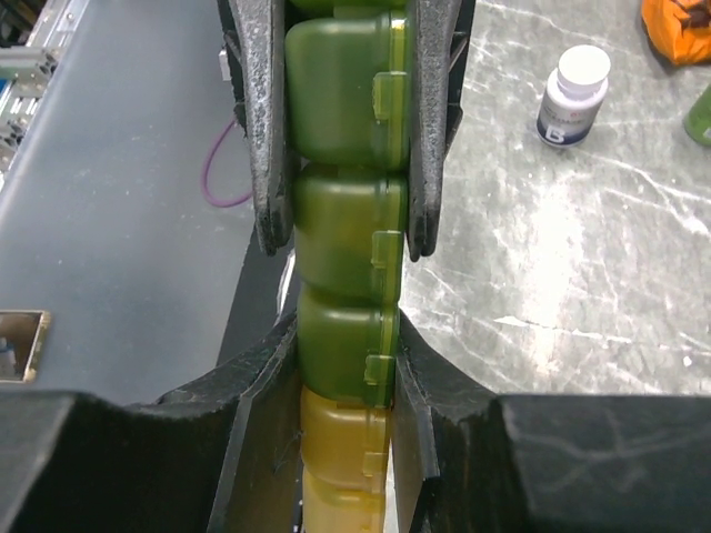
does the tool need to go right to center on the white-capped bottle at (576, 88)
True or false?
true
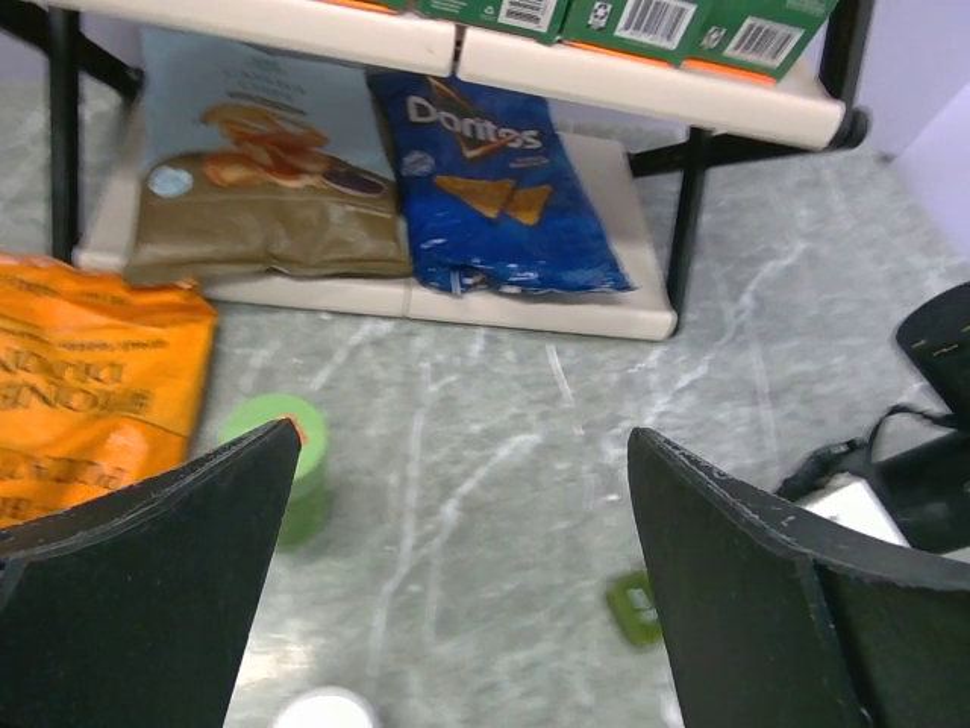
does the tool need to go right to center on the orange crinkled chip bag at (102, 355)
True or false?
false
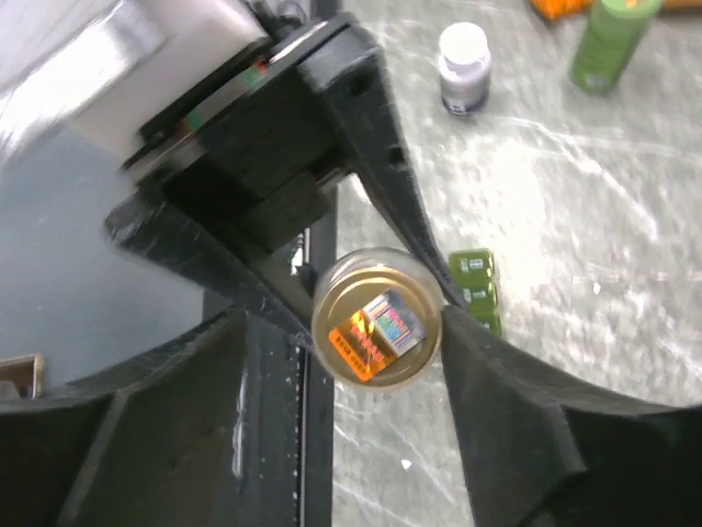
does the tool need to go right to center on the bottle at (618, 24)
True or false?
true
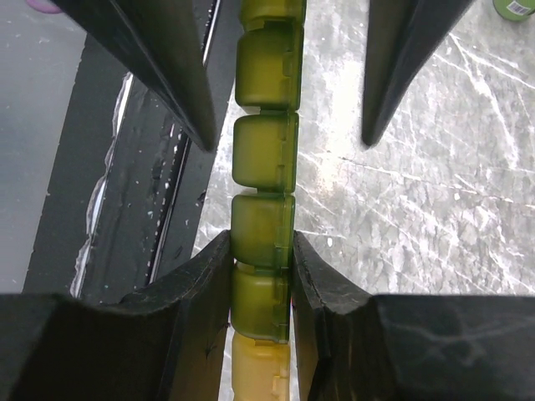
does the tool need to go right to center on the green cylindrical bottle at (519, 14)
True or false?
true
